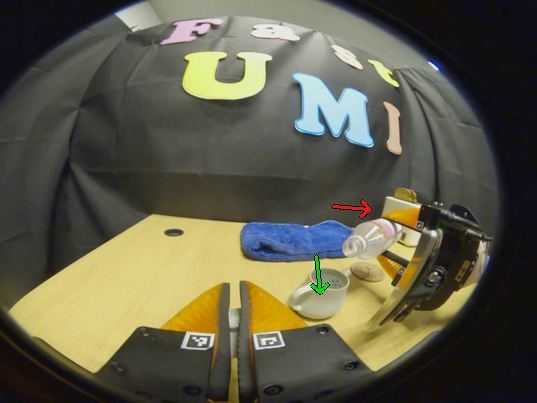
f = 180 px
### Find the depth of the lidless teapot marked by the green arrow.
20.6 cm

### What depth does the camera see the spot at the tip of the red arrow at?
74.4 cm

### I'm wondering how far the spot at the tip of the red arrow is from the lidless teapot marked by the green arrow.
68.1 cm

